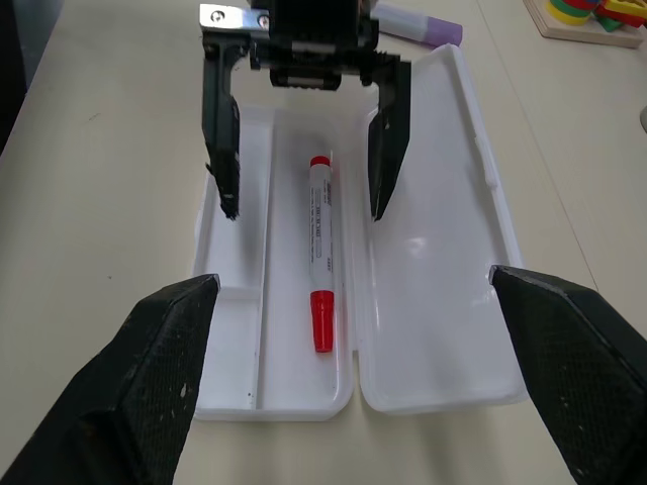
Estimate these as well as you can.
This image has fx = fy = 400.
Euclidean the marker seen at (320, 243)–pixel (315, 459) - 0.118 meters.
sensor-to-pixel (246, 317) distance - 0.225 meters.
